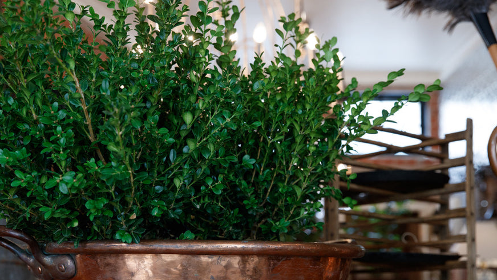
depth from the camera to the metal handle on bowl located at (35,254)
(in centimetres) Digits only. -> 110.6
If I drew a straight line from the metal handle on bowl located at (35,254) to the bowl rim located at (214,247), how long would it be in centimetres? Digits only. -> 24.8
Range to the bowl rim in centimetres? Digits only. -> 104.7
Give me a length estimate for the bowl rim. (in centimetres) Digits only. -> 40.9
